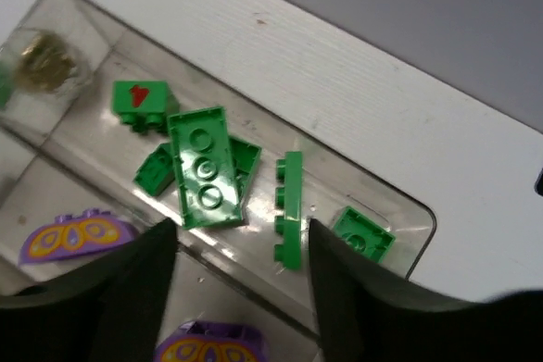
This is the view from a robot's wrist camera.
Input: The small dark green lego at [359, 231] is the destination. Which way should the small green brick at [142, 103] be pushed: left or right?
Output: Right.
Input: In the image, to move the small green brick at [142, 103] to the small dark green lego at [359, 231], is the direction down or up?
Output: Down.
